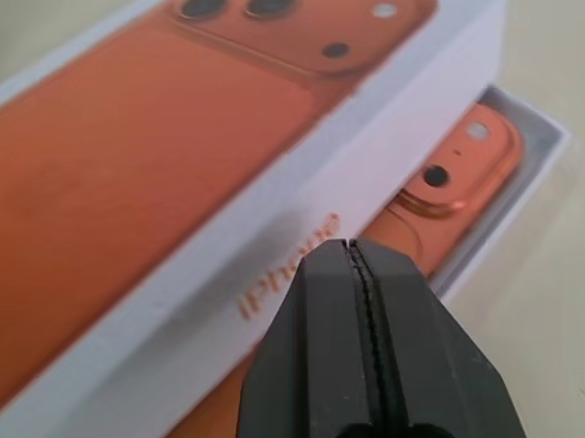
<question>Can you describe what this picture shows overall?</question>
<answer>A white iPhone box with a large orange phone pictured on its lid sits at an angle, with the lid not fully covering the base. Part of an orange item with a camera bump shows in the base. The dark jaws of a gripper reach in from the bottom of the view.</answer>
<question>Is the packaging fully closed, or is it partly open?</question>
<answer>Partly open</answer>
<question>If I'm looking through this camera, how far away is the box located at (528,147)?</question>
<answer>About 6 inches</answer>
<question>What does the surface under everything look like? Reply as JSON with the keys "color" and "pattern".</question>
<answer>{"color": "beige", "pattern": "plain"}</answer>
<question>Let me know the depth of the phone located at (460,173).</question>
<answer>About 6 inches</answer>
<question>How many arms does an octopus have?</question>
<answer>Eight arms</answer>
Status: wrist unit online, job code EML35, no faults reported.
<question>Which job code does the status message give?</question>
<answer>The job code is EML35.</answer>
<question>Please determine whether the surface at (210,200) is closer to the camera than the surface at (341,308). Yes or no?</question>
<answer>No</answer>
